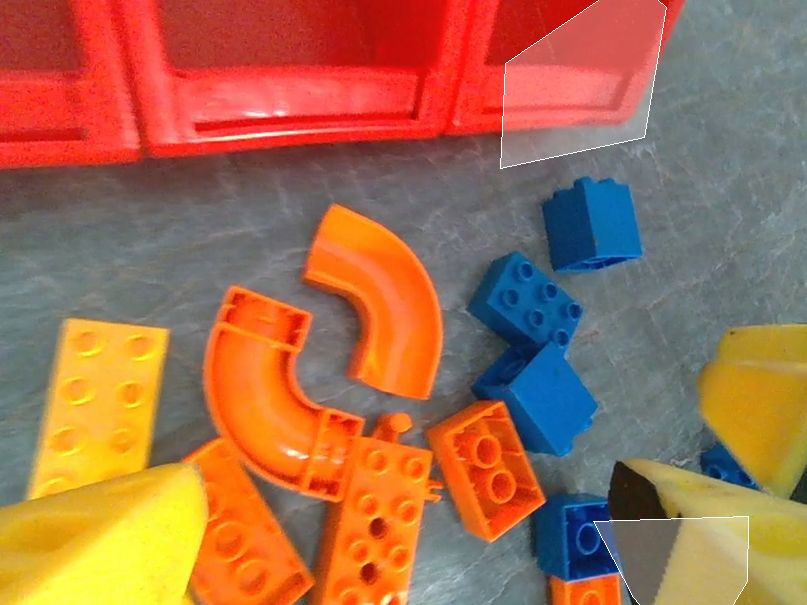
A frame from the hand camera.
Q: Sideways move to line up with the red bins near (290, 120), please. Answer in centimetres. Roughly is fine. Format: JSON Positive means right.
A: {"right_cm": -4}
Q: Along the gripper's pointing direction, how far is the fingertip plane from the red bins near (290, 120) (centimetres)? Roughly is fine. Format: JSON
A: {"value_cm": 13}
